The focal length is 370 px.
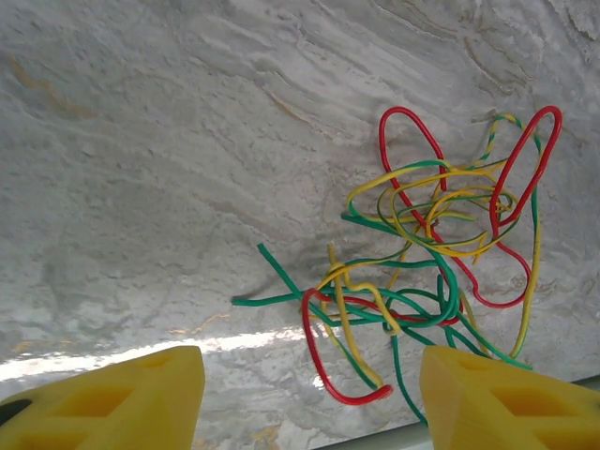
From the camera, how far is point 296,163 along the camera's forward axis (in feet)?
0.604

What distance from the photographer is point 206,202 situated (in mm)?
168

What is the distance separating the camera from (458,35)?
0.221m

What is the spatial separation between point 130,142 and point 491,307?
242mm

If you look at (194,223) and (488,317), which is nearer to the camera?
(194,223)

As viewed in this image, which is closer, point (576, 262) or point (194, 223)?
point (194, 223)

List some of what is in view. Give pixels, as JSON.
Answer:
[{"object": "cables", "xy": [441, 202]}]

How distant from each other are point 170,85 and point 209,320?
0.349ft

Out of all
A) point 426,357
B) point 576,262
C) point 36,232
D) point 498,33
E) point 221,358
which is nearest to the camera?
point 426,357

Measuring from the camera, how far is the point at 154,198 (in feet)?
0.519

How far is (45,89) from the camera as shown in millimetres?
139

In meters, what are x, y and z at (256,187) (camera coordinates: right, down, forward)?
(-0.023, -0.018, 0.177)

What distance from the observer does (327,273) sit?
0.631 ft

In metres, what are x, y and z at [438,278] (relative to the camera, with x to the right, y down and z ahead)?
(0.080, 0.032, 0.219)

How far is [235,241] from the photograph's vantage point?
0.175m

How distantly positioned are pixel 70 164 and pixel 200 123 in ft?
0.178

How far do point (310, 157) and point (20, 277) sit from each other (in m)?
0.134

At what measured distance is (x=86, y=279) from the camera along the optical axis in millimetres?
150
